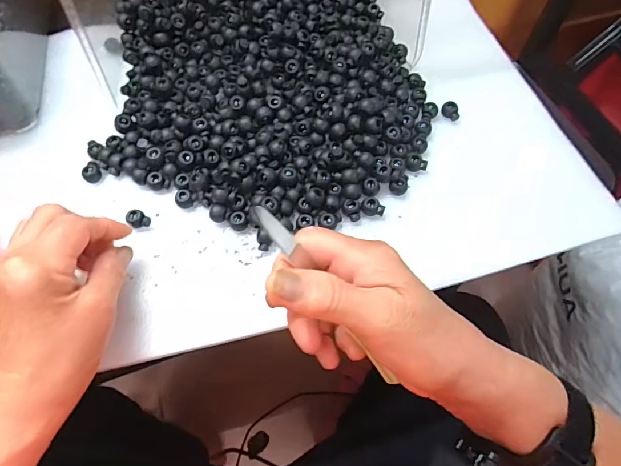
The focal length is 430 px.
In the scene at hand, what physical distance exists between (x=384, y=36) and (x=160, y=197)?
0.271m

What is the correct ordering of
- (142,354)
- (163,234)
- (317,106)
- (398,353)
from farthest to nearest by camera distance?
1. (317,106)
2. (163,234)
3. (142,354)
4. (398,353)

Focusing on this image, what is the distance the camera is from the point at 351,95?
378mm

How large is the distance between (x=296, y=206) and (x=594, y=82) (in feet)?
2.482

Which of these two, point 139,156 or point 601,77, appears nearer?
point 139,156

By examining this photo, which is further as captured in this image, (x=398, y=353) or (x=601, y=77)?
(x=601, y=77)

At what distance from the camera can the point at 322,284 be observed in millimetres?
216

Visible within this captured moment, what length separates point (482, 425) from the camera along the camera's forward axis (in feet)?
0.817

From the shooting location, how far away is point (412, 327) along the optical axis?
0.694 ft

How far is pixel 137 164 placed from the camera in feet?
1.188

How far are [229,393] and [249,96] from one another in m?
0.788

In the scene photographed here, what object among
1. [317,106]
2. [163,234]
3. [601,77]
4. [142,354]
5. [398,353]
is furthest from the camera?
[601,77]

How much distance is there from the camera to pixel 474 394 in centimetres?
22.2

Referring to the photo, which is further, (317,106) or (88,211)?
(317,106)

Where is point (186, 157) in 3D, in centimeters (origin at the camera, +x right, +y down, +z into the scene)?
(-10.4, -6.3, 36.0)

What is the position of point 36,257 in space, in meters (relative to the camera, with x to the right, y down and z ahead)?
(-0.152, 0.014, 0.239)

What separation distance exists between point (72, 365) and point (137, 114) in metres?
0.231

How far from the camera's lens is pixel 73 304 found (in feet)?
0.801

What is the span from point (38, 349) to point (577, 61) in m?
0.861

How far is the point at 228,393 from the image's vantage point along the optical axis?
99.3 centimetres

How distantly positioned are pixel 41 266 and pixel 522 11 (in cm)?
91.2

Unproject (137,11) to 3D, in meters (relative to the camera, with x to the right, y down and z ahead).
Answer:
(-0.165, -0.210, 0.408)

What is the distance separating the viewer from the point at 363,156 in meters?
0.364
